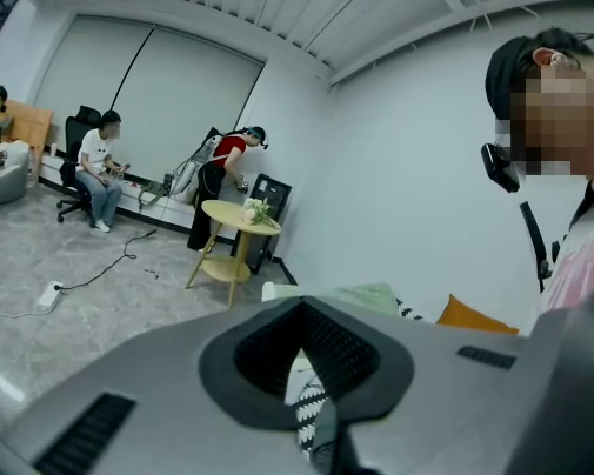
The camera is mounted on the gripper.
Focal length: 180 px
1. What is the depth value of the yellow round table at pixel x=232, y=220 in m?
0.9
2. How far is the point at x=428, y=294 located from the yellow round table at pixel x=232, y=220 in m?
1.1
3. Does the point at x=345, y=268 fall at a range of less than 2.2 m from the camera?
Yes.
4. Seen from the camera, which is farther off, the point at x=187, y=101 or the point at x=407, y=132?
point at x=187, y=101
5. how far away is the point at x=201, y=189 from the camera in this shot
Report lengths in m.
1.5
